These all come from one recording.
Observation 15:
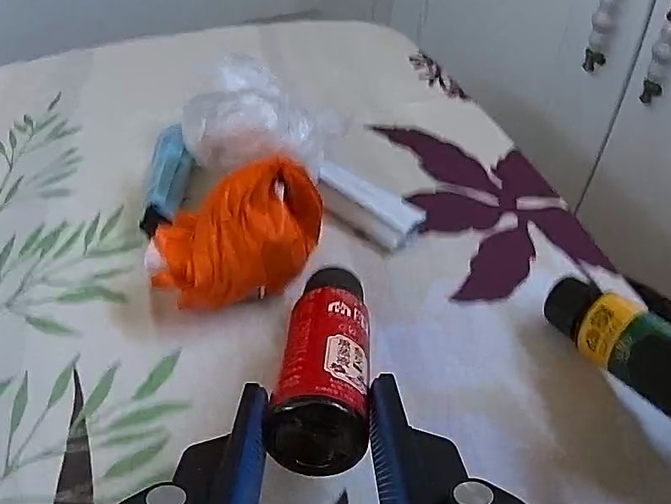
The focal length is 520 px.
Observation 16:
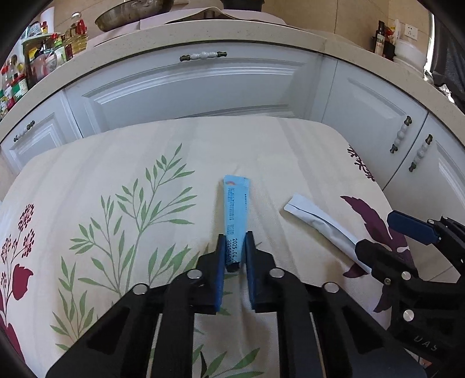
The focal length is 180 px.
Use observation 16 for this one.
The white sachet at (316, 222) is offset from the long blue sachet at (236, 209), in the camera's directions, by 0.063 m right, 0.010 m down and 0.006 m back.
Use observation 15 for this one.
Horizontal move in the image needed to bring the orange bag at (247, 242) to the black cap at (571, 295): right.
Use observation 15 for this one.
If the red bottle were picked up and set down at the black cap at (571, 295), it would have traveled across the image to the right.
